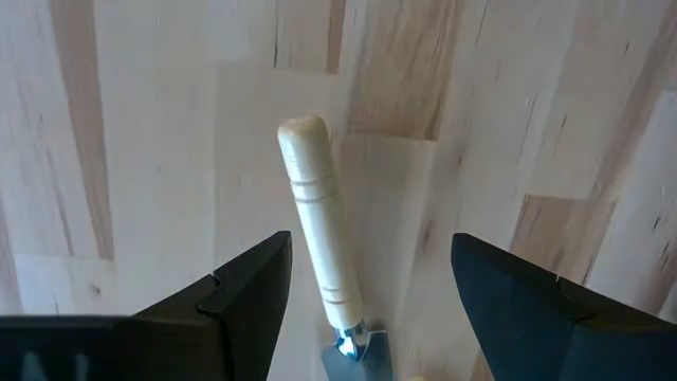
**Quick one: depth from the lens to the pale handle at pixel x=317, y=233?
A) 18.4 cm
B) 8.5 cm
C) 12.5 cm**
C)

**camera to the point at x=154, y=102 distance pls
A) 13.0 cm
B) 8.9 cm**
A)

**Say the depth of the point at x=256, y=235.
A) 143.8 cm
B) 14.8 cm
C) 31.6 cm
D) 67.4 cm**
B)

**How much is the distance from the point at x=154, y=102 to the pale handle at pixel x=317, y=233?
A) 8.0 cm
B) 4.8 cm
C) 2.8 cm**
A)

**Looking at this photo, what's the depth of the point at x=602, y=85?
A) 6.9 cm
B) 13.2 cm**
B)

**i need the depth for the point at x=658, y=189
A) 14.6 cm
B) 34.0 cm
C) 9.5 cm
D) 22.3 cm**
A)

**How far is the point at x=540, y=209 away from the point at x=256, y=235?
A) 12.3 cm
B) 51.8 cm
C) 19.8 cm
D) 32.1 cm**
A)

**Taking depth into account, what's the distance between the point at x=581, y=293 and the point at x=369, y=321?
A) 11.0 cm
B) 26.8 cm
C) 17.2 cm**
A)

